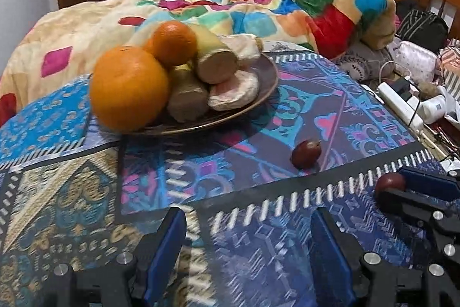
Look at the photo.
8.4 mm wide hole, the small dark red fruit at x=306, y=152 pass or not No.
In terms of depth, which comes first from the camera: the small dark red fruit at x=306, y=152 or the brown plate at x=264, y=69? The small dark red fruit is closest.
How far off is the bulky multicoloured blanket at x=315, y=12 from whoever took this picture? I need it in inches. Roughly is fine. The camera is 24 in from the bulky multicoloured blanket at x=315, y=12.
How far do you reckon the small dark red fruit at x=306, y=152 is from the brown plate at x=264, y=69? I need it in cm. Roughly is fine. approx 12 cm
